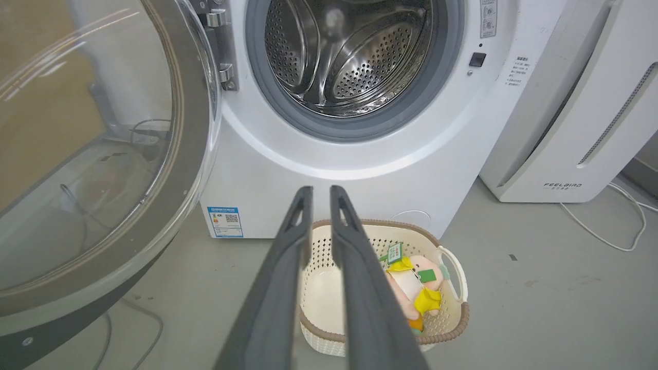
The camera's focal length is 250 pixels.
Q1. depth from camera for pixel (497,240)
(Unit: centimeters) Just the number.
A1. 73.6

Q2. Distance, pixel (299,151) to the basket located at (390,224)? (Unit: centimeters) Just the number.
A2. 25.4

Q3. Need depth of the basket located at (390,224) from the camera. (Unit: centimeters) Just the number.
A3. 55.6

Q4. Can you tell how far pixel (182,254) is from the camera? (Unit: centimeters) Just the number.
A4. 63.5

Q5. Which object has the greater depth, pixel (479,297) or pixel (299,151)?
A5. pixel (479,297)

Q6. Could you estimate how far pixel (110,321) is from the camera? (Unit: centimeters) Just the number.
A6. 49.7

